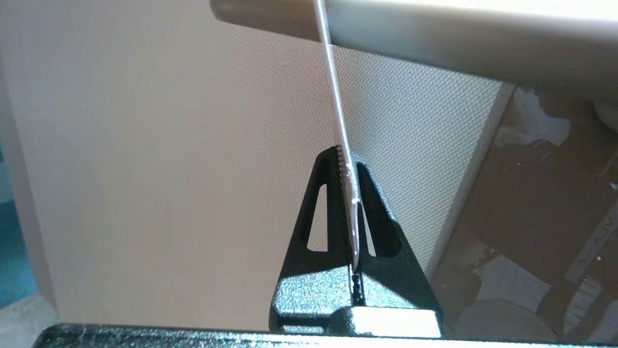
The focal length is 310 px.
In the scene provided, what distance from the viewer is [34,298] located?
1051 mm

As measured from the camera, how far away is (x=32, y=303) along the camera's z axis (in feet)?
3.402

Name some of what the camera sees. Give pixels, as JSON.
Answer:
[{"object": "sign", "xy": [338, 106]}, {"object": "door handle", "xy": [434, 38]}]

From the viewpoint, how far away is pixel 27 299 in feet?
3.438

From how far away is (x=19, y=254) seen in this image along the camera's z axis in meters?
1.206
